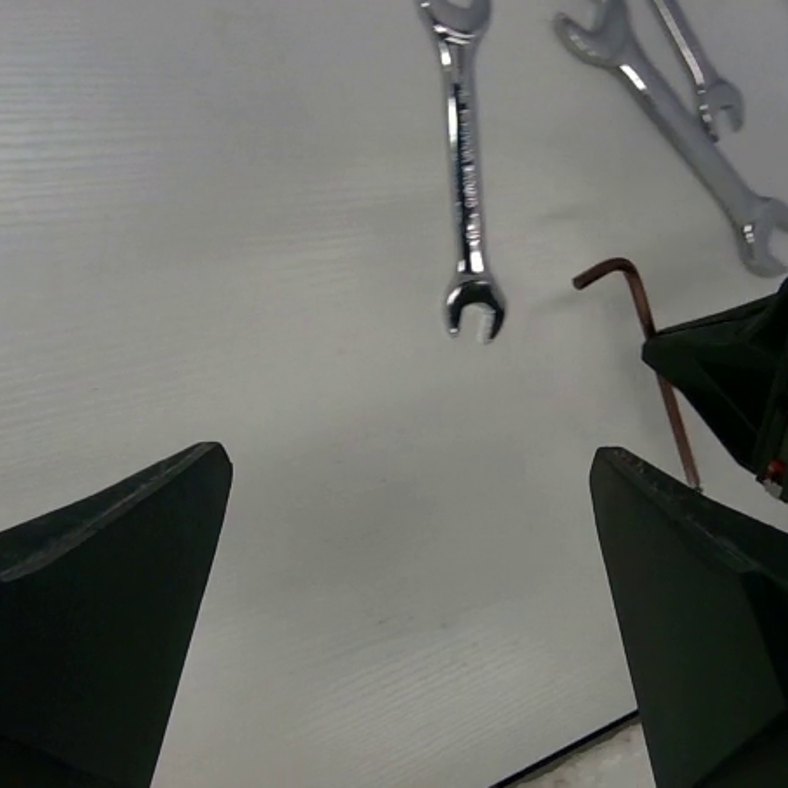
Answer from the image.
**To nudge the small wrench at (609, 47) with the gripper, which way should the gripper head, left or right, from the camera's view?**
right

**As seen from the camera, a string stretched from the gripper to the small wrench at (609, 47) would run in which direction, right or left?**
right

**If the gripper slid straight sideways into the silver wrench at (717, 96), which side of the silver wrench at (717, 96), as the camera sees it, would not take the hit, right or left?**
right

